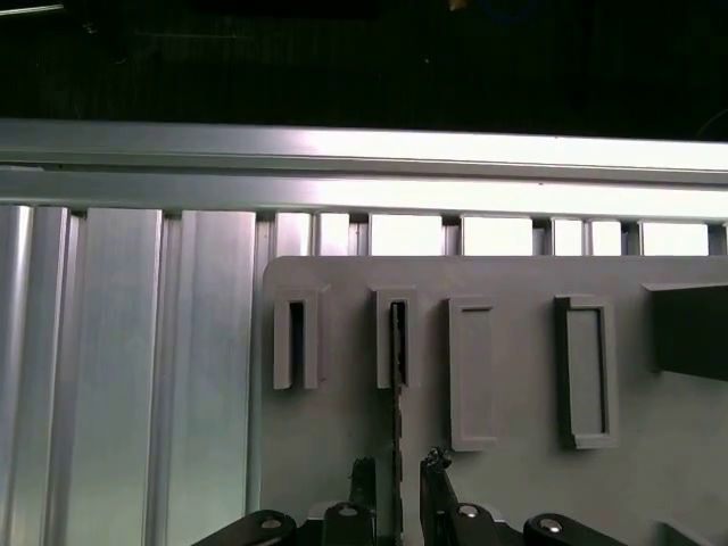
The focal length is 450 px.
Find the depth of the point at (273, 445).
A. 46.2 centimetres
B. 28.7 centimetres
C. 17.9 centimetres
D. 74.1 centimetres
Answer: C.
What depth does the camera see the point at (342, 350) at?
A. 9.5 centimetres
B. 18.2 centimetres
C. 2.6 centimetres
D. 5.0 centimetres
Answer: B.
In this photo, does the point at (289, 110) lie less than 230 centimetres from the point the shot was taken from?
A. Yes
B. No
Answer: A.
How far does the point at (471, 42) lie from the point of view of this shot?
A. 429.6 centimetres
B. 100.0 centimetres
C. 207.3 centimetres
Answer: B.
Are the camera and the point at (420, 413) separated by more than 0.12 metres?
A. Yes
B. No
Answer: A.
